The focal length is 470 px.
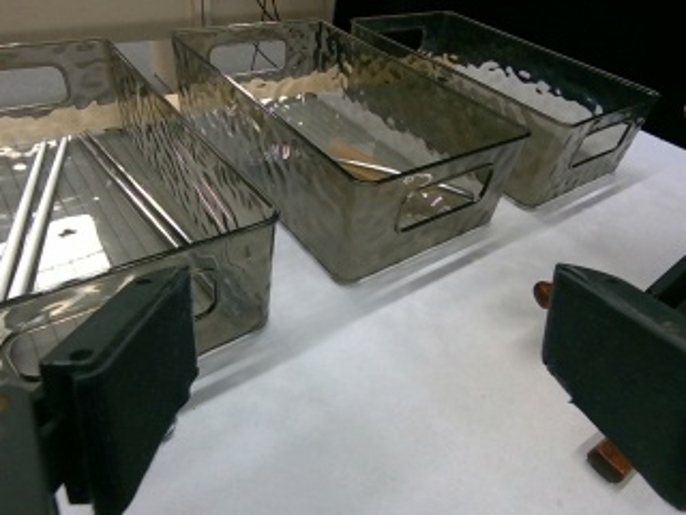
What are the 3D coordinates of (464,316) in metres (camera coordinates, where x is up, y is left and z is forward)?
(-0.036, -0.074, 0.286)

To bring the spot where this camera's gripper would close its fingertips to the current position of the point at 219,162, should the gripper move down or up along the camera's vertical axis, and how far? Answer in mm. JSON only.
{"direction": "up", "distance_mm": 59}

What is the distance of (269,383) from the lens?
23.3cm

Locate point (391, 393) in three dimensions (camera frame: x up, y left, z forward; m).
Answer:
(-0.069, -0.025, 0.237)

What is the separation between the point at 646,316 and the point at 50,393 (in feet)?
0.29

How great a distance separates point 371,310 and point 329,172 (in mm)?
85

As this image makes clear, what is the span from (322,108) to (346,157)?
4.05 inches

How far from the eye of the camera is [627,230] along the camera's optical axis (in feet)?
1.25

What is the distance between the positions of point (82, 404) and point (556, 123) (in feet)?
1.17

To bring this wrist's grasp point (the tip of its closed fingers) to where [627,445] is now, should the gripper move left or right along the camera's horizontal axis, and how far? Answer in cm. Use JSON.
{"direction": "right", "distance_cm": 3.9}

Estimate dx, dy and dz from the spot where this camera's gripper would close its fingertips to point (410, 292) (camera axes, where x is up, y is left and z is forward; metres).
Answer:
(-0.015, -0.035, 0.181)

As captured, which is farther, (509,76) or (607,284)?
(509,76)

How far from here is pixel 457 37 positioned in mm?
559

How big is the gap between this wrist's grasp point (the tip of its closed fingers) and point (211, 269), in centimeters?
11.0

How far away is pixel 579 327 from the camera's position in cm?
8.6

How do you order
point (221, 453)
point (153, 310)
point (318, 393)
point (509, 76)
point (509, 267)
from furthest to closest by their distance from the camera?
1. point (509, 76)
2. point (509, 267)
3. point (318, 393)
4. point (221, 453)
5. point (153, 310)

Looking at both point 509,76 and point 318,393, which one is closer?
point 318,393

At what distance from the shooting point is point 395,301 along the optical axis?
28.8cm

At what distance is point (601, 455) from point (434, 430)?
0.08 metres

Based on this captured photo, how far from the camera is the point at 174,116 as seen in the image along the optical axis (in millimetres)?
282

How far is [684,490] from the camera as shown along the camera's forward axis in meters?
0.07

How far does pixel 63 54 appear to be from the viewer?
34.0 centimetres

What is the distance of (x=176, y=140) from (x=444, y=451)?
9.23 inches

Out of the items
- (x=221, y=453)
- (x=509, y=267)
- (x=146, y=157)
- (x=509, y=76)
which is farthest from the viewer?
(x=509, y=76)

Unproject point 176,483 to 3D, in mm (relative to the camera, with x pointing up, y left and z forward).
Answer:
(-94, 69, 191)

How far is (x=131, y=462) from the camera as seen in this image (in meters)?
0.07

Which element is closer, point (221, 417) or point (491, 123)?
point (221, 417)
